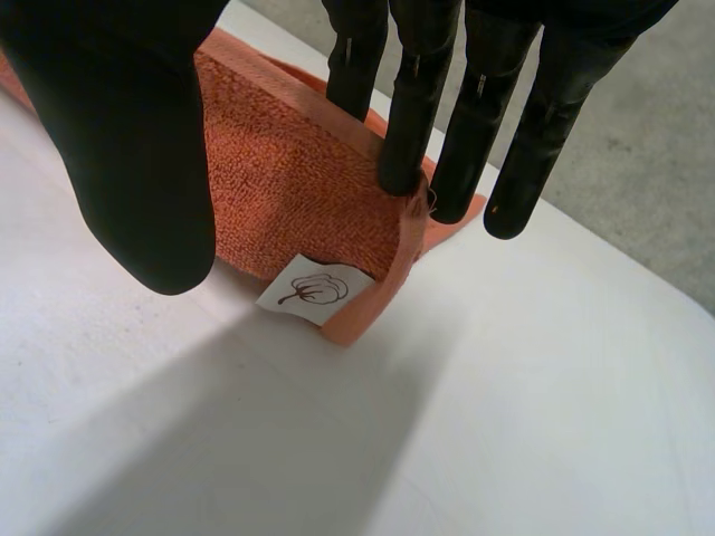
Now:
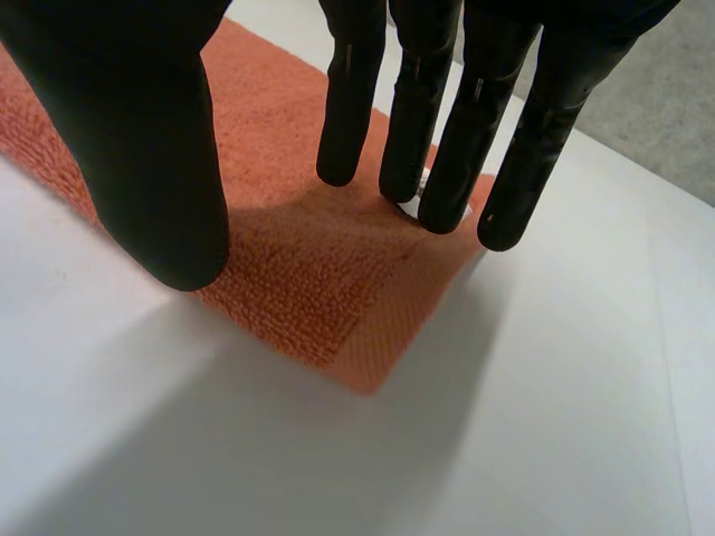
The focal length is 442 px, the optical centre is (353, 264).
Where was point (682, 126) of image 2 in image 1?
[670, 229]
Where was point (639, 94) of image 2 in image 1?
[634, 198]
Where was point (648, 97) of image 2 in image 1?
[641, 201]
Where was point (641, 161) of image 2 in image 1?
[634, 255]
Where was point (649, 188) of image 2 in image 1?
[642, 284]
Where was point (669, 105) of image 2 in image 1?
[660, 210]
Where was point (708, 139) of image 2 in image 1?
[693, 242]
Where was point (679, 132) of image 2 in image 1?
[668, 234]
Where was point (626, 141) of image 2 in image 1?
[621, 236]
